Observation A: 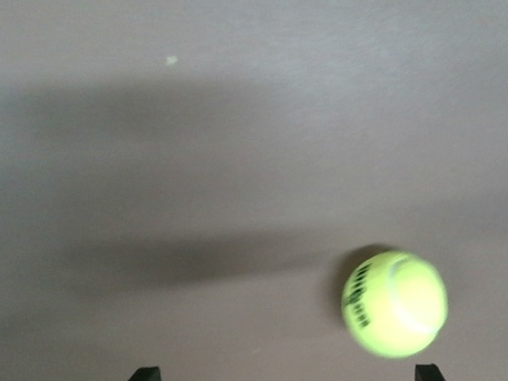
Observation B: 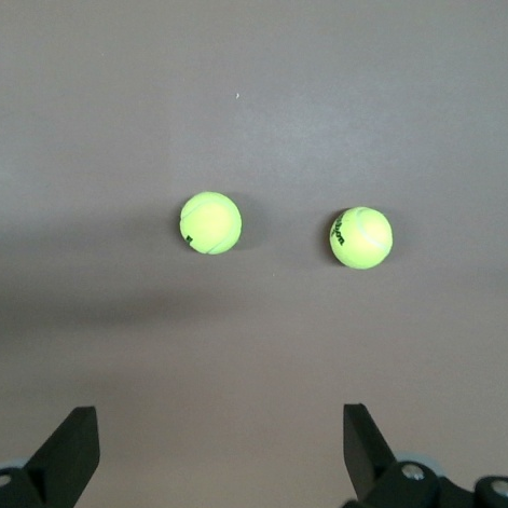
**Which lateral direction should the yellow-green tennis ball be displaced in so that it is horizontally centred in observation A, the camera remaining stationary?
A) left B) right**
A)

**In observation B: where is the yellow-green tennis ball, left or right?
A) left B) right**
B)

